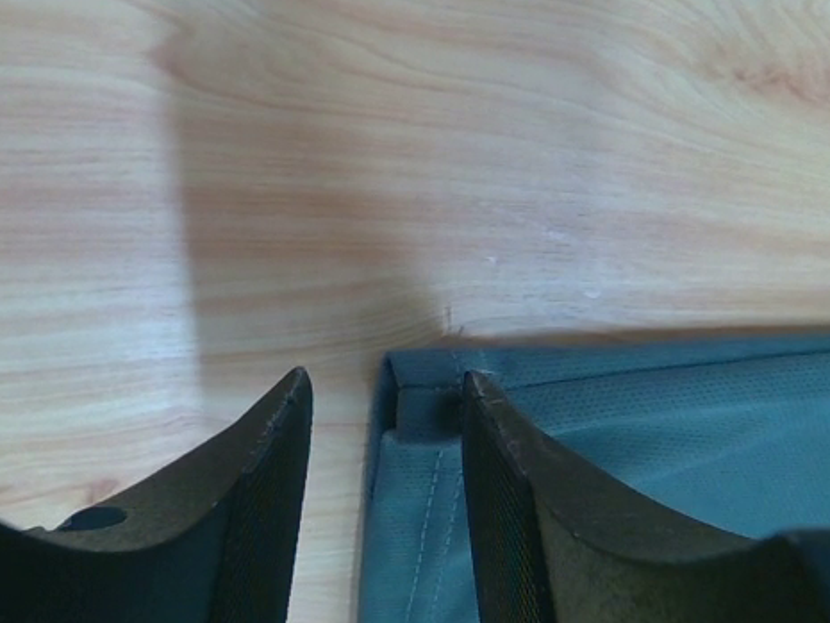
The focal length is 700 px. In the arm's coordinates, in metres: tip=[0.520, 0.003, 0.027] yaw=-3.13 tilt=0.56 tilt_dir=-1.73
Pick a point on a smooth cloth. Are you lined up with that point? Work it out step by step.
Smooth cloth: at (761, 436)
Where the gripper would land: (381, 378)
Error right in the picture ≈ 0.099 m
Error up in the picture ≈ -0.022 m
Picture right, in the arm's axes = (cos(yaw), sin(yaw)) = (cos(-3.13), sin(-3.13)) = (-1.000, -0.012)
Picture up, in the arm's axes = (-sin(yaw), cos(yaw)) = (0.012, -1.000)
Move = error right * picture right + error up * picture up = 0.099 * (-1.000, -0.012) + (-0.022) * (0.012, -1.000) = (-0.099, 0.021) m
New position = tip + move = (0.520, 0.003) + (-0.099, 0.021) = (0.421, 0.024) m
Length of the move = sqrt((-0.099)^2 + 0.021^2) = 0.101 m
Lined up (within 0.02 m)? 0.101 >= 0.02, so no
